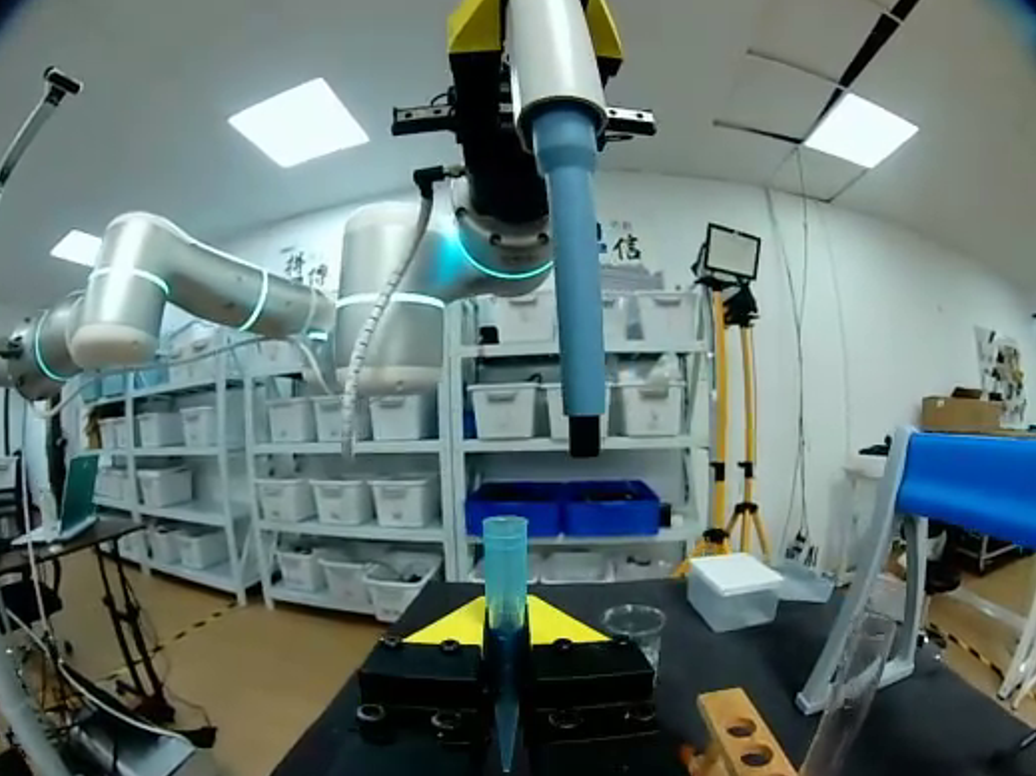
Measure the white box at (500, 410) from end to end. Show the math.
Physical span ≈ 25.5 cm
Opposite edges: (474, 410), (533, 410)
Apparent span = 533 − 474 = 59 px
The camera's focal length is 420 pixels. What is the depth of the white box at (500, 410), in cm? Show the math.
Depth = focal length × physical span / apparent span = 420 × 25.5 / 59 = 181.5 cm
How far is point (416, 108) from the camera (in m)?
0.16
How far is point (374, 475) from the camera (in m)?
2.40
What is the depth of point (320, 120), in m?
1.49
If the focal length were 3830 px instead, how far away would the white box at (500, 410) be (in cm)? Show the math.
Depth = focal length × physical span / apparent span = 3830 × 25.5 / 59 = 1655.3 cm
